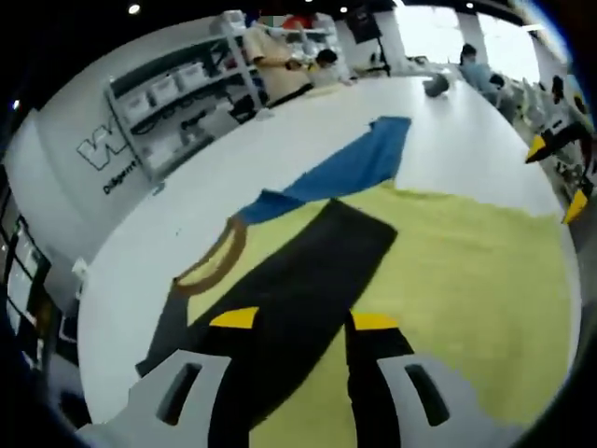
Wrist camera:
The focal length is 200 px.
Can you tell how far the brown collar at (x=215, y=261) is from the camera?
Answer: 0.220 m
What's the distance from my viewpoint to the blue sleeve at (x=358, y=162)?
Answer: 0.277 m
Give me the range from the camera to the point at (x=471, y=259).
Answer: 0.126 m
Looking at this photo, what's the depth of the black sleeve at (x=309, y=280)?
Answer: 0.167 m
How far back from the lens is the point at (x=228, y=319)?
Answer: 0.092 m
